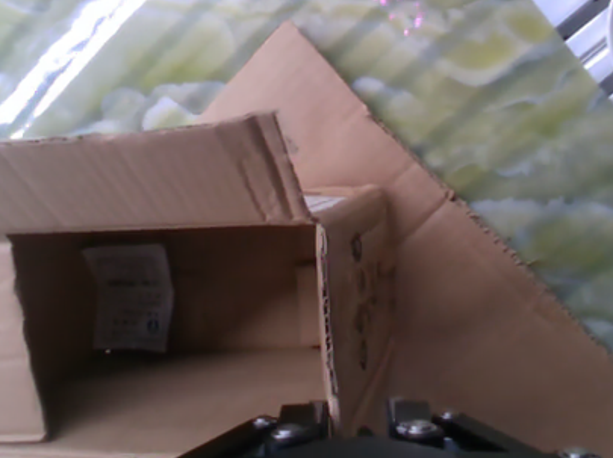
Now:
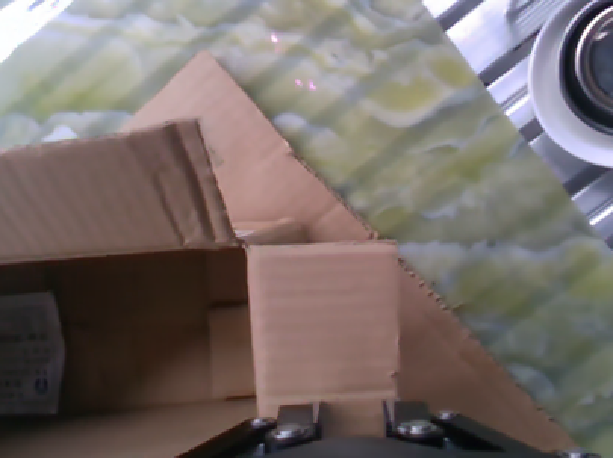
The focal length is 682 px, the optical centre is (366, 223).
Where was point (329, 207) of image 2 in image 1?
[406, 167]
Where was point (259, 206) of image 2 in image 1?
[339, 167]
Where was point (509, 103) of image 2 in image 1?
[588, 56]
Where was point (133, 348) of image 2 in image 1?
[234, 297]
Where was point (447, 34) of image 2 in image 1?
out of view
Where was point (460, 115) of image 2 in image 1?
[537, 71]
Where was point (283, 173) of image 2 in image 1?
[362, 135]
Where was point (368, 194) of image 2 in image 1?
[444, 153]
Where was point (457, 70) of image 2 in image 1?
[534, 24]
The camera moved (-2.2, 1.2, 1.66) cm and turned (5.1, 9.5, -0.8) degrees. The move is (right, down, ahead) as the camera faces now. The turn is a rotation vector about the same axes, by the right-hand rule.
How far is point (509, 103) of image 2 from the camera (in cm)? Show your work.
Same point in image 1: (588, 56)
Lens distortion: small
With the camera's turn undone = (588, 56) rotated by (-5.1, -9.5, 0.8) degrees = (467, 127)
Shift in x = 467 − 509 = -42 px
Pixels from centre = 467 − 366 = 101 px
Depth = (focal length × move right − pixels from centre × move ahead) / shift = (682 × (-2.2) − 101 × 1.66) / (-42) = (-1500.4 − 167.66) / (-42) = -1668.06 / (-42) = 39.7 cm
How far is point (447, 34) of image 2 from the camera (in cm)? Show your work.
Same point in image 1: out of view, so can't triangulate
Estimated depth ≈ 39.1 cm
